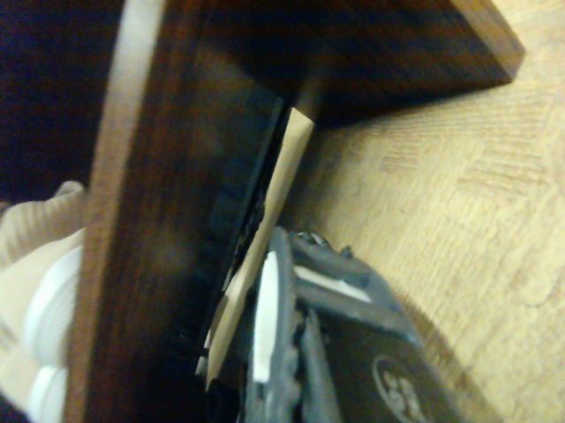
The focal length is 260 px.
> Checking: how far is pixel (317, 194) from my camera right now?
0.241 m
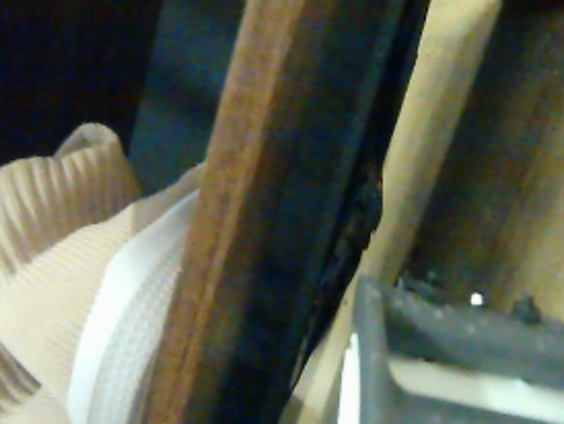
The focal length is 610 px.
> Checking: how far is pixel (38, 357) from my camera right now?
0.153 m
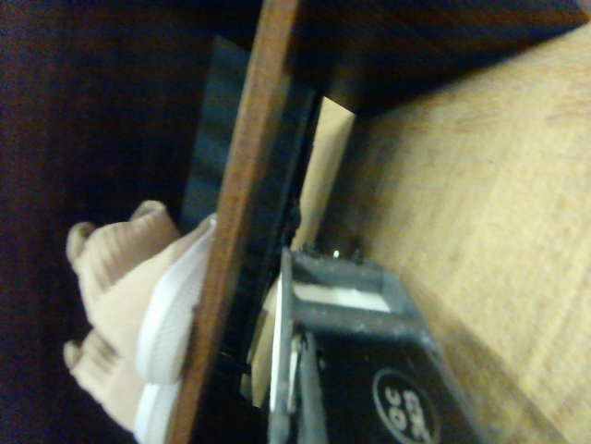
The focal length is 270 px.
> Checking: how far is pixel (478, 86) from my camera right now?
0.155 m
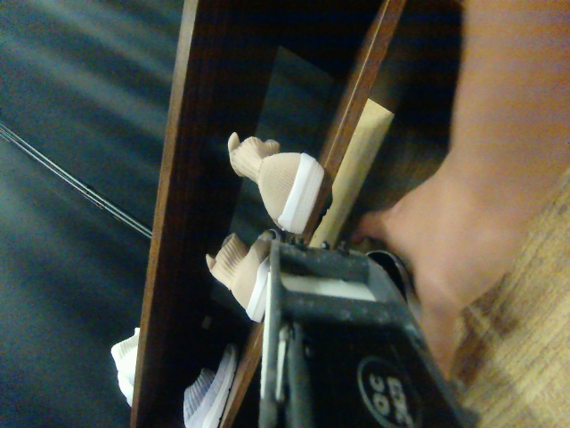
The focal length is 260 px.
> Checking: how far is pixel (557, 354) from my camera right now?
0.114 m
